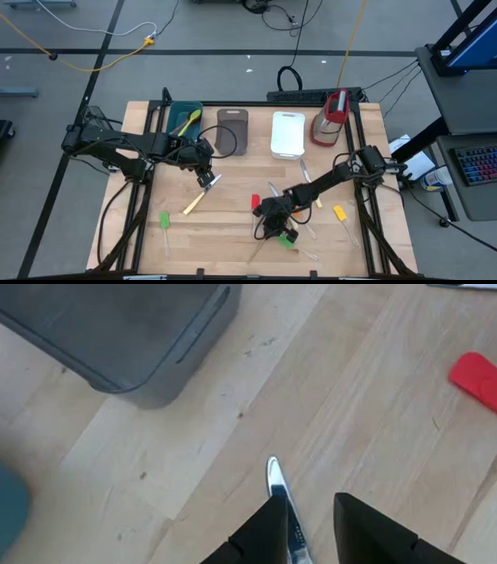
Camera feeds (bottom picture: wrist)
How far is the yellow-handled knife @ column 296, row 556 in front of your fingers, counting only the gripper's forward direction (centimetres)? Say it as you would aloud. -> Twelve centimetres
